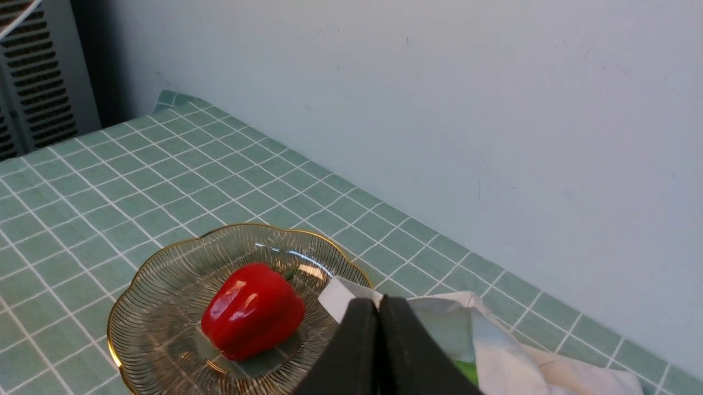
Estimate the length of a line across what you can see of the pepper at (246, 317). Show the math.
Actual size ≈ 7.6 cm
Endpoints: (215, 345), (287, 281)
Size in the image = √((287 - 215)² + (345 - 281)²) = 96 px
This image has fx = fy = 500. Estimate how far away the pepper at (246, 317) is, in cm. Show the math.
Depth = focal length · actual size / size in the image = 500 · 7.6 / 96 = 39.6 cm
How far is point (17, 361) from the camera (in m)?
0.400
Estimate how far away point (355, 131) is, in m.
0.625
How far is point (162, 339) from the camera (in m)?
0.411
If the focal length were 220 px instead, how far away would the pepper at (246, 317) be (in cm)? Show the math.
Depth = focal length · actual size / size in the image = 220 · 7.6 / 96 = 17.4 cm
